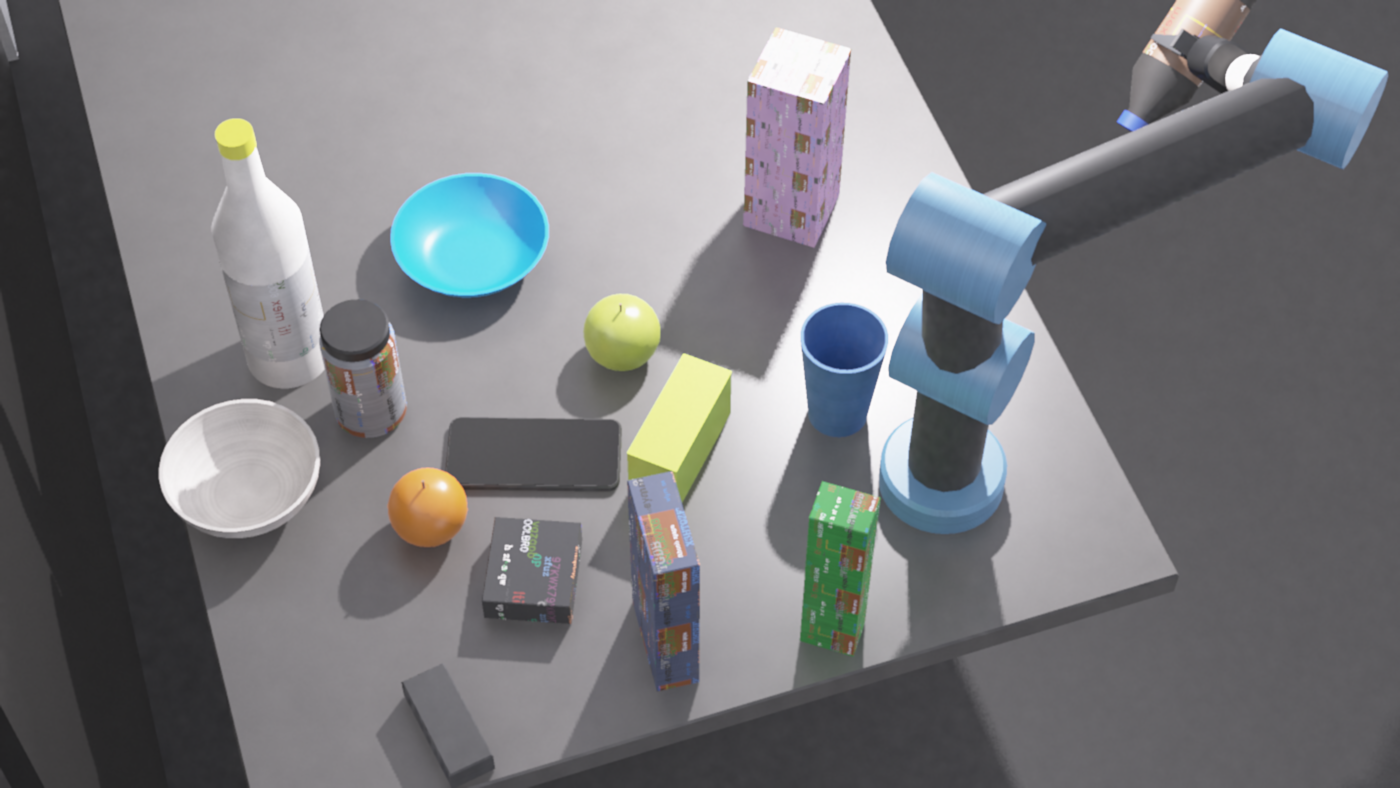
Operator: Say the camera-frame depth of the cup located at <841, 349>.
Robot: 2.00 meters
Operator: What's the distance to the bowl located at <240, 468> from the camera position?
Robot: 1.98 meters
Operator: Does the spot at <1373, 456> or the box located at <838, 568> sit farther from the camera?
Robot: the spot at <1373, 456>
